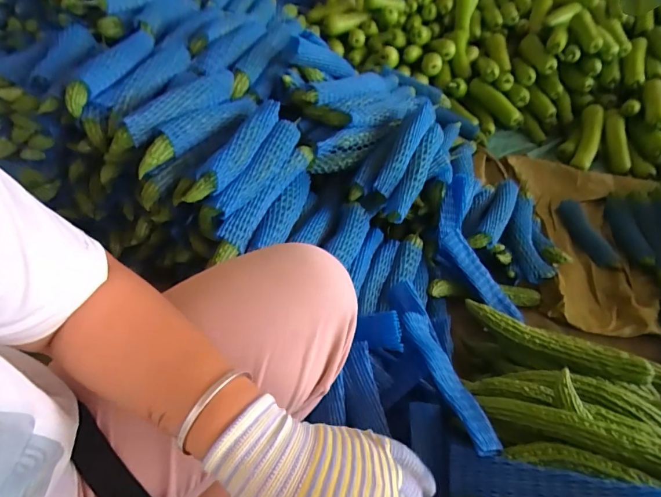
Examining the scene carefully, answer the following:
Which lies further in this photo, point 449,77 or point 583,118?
point 449,77

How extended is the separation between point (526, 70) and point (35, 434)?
1.531 metres

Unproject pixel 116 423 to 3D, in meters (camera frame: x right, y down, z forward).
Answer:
(-0.185, 0.151, 0.331)

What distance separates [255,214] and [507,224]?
0.596m

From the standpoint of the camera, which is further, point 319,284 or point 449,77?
point 449,77

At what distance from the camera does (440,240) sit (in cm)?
82.0

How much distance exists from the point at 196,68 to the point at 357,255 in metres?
0.495

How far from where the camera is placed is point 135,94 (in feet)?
2.304

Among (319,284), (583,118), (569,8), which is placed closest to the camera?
(319,284)

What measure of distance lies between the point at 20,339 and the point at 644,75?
1.728 meters

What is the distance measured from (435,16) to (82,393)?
5.542 ft

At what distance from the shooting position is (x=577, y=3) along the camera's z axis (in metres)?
1.374

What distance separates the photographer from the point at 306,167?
2.505 feet

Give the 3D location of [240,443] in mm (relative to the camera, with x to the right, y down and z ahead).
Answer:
(-55, 120, 235)

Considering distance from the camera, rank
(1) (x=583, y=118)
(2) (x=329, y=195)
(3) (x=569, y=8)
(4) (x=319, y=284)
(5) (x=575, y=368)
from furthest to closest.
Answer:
(3) (x=569, y=8), (1) (x=583, y=118), (2) (x=329, y=195), (5) (x=575, y=368), (4) (x=319, y=284)

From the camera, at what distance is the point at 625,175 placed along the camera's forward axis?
3.867ft

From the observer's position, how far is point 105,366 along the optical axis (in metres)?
0.277

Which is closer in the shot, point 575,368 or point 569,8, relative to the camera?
point 575,368

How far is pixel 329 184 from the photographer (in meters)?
0.815

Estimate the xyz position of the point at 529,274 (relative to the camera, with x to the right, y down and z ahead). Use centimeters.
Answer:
(44.5, 5.8, 85.8)

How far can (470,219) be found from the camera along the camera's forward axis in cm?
90.3

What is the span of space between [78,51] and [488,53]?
134.0 cm

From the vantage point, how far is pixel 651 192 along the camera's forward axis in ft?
3.453
